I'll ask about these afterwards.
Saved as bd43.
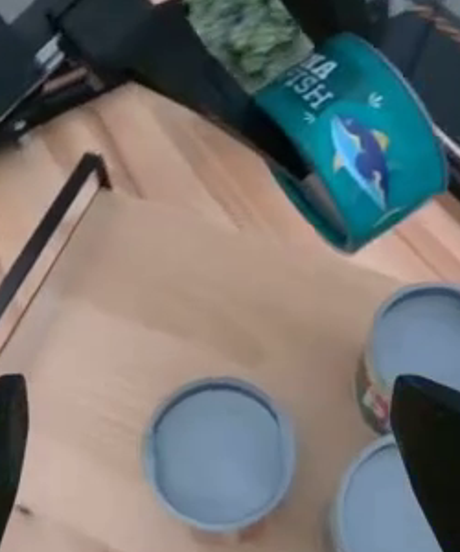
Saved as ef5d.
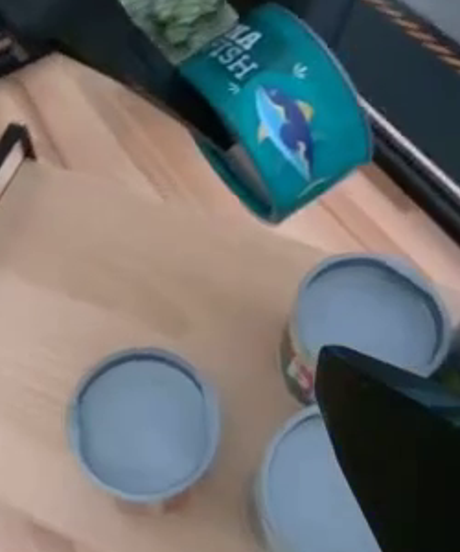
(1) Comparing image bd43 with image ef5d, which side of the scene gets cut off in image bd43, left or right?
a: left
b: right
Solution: b
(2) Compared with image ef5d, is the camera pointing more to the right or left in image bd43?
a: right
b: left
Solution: b
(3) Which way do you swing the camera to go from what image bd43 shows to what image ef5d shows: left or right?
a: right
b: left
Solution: a
